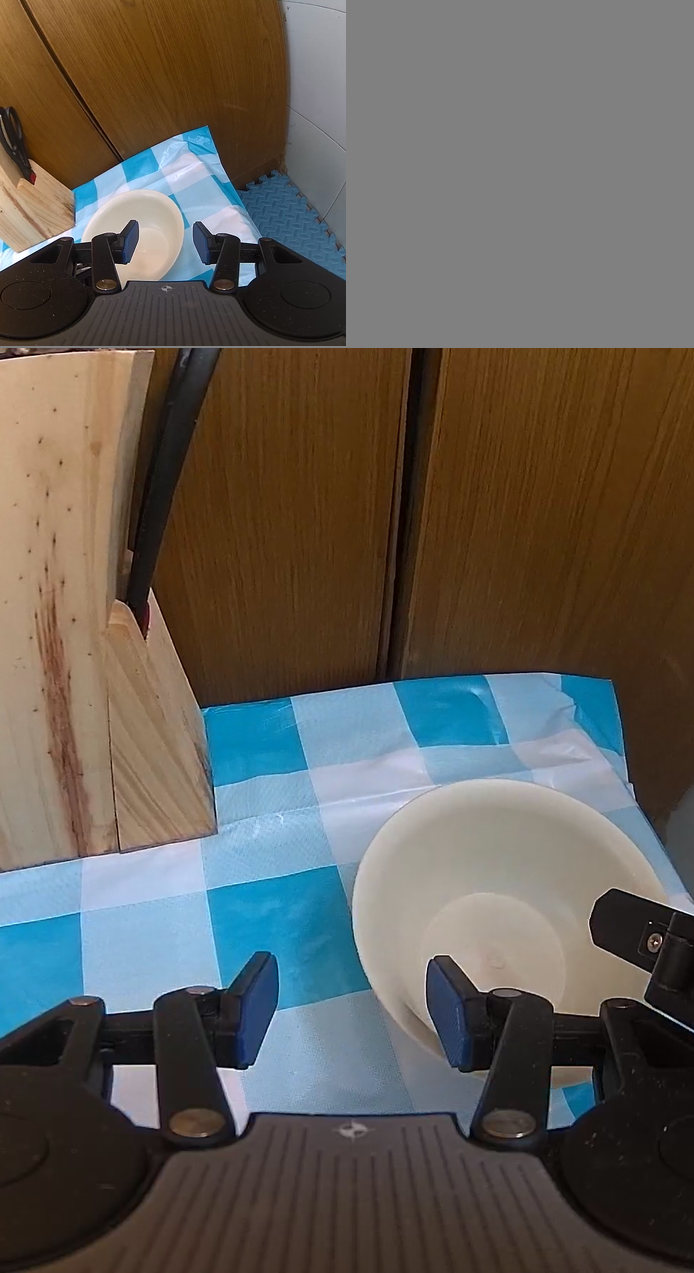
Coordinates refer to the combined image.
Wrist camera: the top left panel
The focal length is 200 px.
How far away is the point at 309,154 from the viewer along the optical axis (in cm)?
38.3

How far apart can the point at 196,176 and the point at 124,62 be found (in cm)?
18.0

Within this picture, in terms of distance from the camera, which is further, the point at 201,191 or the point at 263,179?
the point at 263,179

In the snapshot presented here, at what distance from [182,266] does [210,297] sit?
0.493 ft

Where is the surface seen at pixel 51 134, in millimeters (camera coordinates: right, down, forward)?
(-177, -58, 251)

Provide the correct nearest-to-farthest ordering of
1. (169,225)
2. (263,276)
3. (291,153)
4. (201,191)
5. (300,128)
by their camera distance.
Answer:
(263,276)
(169,225)
(201,191)
(300,128)
(291,153)

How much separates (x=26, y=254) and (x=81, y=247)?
0.29 meters

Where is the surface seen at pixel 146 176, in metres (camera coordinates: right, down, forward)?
(-0.038, 0.005, 0.291)

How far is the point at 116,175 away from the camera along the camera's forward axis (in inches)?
12.16

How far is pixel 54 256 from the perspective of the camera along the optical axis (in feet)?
0.23

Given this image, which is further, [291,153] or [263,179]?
[263,179]

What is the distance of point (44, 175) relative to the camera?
0.867 ft

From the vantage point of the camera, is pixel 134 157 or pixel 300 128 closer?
pixel 134 157

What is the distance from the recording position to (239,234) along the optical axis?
0.19 m

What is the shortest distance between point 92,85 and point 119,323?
0.26 metres

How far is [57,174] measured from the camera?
29.3 centimetres

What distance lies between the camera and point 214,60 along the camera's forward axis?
10.25 inches

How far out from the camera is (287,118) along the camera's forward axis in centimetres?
40.1

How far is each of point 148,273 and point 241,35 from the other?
35.2 centimetres

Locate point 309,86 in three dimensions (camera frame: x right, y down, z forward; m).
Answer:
(0.262, -0.167, 0.287)

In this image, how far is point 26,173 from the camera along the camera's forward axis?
216 mm

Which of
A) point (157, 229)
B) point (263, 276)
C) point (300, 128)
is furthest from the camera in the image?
point (300, 128)

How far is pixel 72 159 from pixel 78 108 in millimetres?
87
